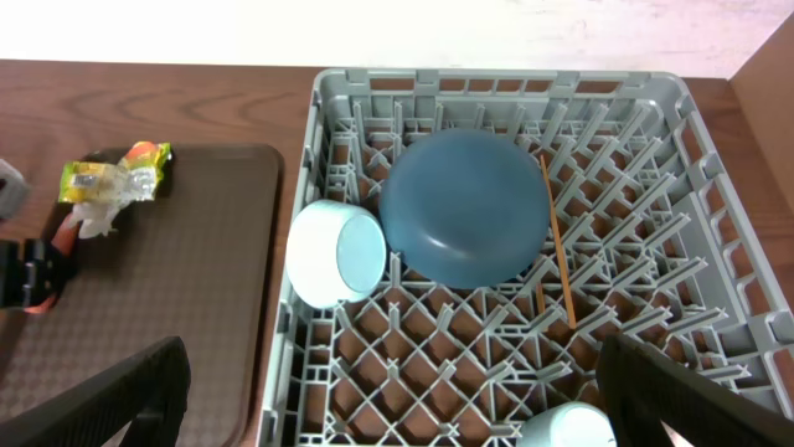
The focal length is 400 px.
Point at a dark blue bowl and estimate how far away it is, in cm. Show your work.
Location: (464, 198)
Edge pixels: (380, 208), (548, 208)
Size in pixels = 548 - 380 = 168 px
True size ≈ 18.5 cm
Distance from the camera = focal length · true size / size in pixels = 400 · 18.5 / 168 = 44.0 cm
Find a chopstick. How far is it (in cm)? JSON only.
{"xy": [572, 324], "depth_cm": 45.1}
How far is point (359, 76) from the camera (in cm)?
54.7
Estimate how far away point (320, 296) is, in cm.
40.4
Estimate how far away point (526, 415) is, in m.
0.420
